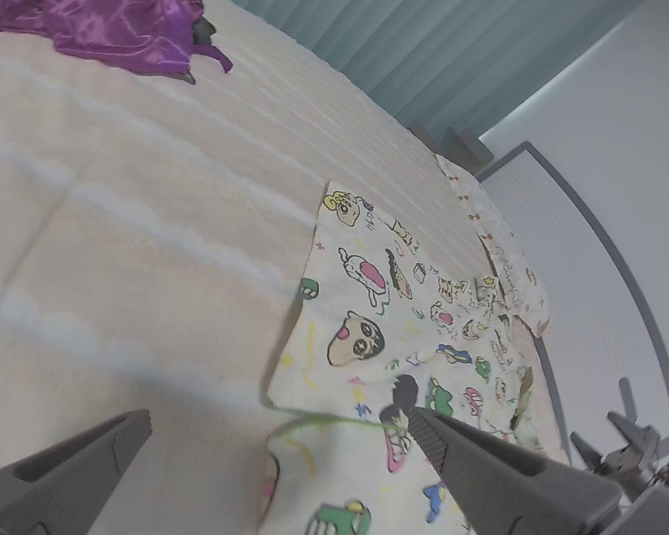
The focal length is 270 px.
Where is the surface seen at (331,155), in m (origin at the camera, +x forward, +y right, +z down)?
(0.357, -0.001, -0.152)

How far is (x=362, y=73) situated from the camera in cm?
124.4

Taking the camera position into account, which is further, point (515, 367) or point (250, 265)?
point (515, 367)

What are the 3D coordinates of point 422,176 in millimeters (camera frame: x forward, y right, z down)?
(762, 257, -259)

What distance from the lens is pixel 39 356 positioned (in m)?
0.063

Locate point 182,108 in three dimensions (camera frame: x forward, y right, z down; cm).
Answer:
(19.9, -12.9, -14.6)

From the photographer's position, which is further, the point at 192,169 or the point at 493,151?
the point at 493,151

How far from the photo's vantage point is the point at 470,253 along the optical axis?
665mm

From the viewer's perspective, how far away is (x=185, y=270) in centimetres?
13.1

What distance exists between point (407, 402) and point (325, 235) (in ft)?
0.474

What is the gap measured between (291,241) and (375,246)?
0.096 m

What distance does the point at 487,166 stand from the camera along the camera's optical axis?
1.422 metres

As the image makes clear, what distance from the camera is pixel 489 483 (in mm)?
53

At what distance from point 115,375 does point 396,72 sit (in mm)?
1644

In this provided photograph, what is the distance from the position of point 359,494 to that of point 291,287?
13.0 cm

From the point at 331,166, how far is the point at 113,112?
0.813ft

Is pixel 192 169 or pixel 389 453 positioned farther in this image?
pixel 192 169

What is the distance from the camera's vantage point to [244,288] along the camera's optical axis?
153 mm

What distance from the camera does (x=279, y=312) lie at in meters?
0.161

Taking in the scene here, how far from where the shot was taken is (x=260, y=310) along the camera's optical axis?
6.04 inches

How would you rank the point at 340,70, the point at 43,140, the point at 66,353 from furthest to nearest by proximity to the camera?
the point at 340,70
the point at 43,140
the point at 66,353

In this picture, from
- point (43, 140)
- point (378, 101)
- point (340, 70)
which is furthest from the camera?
point (378, 101)

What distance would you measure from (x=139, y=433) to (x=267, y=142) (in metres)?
0.271
